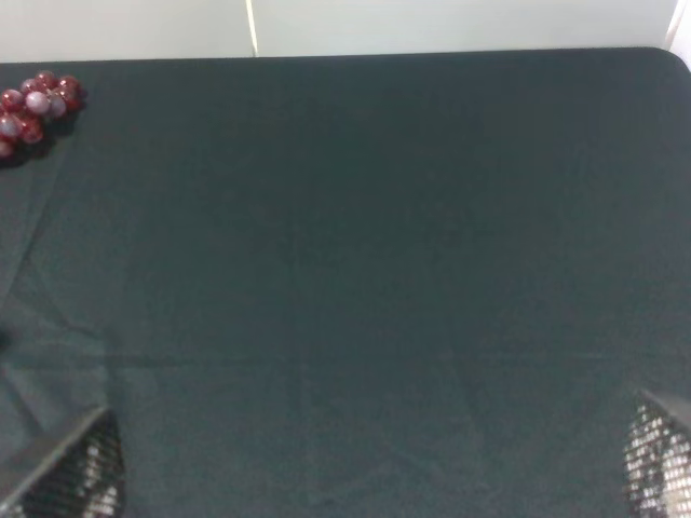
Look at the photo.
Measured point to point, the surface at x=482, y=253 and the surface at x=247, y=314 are 18 cm apart.
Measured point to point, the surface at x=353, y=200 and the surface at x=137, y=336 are 20 cm apart.
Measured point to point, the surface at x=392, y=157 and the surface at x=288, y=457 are 28 cm apart.
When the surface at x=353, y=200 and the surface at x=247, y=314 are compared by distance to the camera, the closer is the surface at x=247, y=314.
